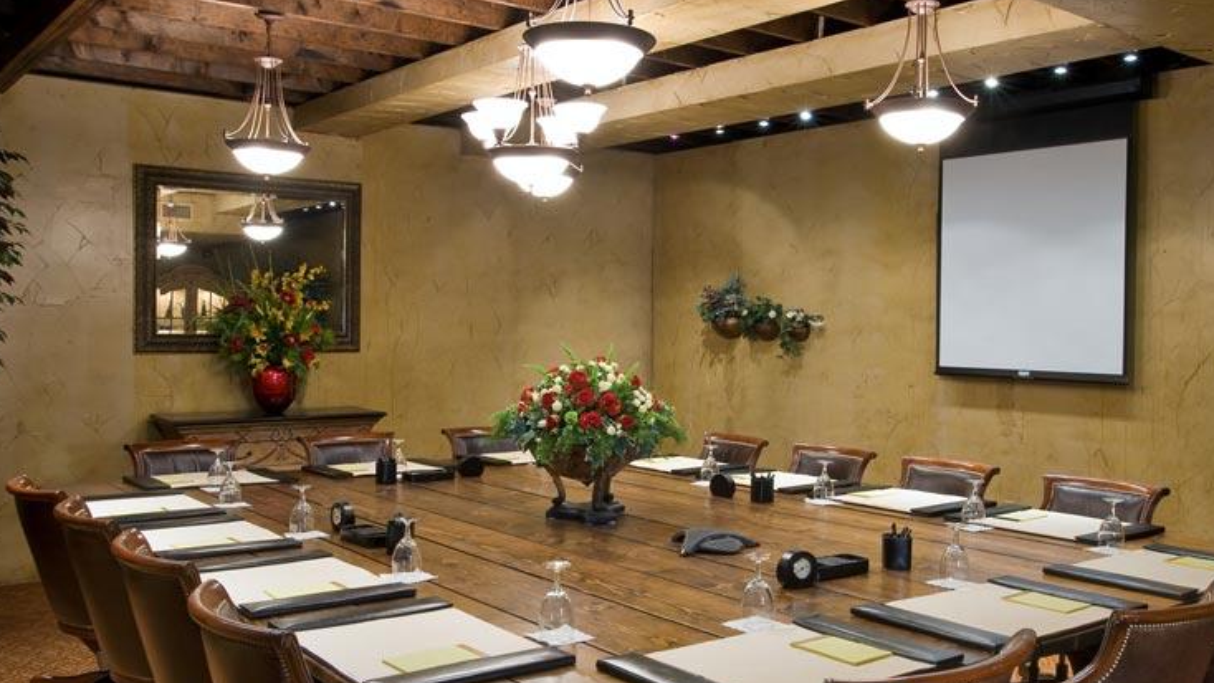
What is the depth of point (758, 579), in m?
2.79
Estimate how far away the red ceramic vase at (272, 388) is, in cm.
697.3
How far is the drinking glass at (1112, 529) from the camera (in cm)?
361.5
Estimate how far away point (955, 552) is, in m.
3.24
